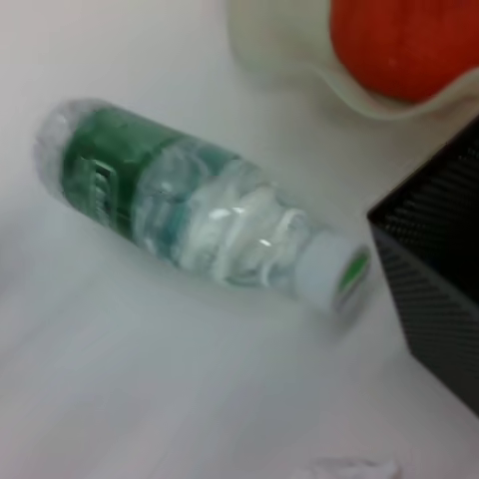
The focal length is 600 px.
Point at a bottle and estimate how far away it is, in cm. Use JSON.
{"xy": [183, 209], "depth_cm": 25.9}
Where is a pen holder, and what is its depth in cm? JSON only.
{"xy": [461, 300], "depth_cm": 14.9}
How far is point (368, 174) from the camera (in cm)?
29.4
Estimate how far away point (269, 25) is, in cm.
37.0
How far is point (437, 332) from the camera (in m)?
0.188
